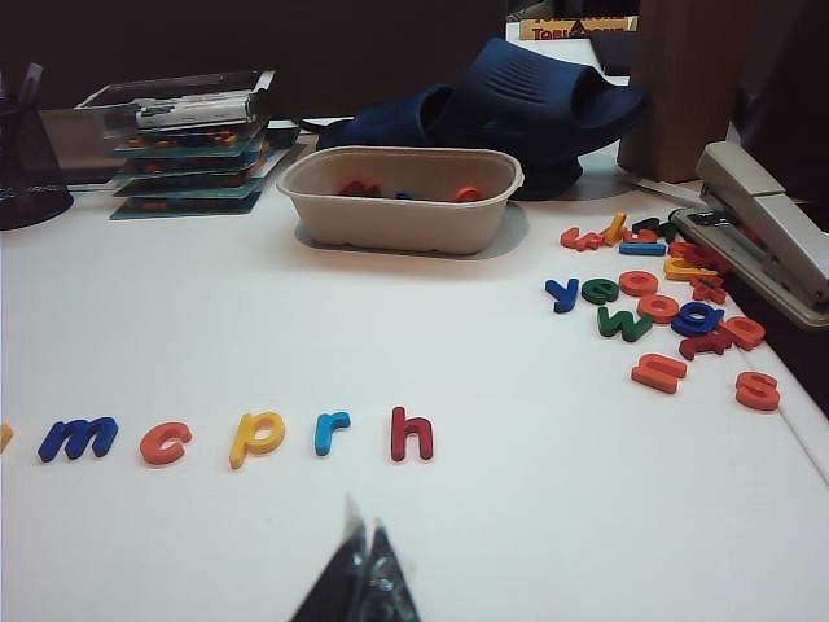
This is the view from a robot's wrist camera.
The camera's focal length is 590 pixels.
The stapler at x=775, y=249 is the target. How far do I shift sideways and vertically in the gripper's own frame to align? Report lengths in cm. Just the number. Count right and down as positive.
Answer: 22.3, 7.9
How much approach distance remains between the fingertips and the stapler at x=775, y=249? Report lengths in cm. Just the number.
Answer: 27.6
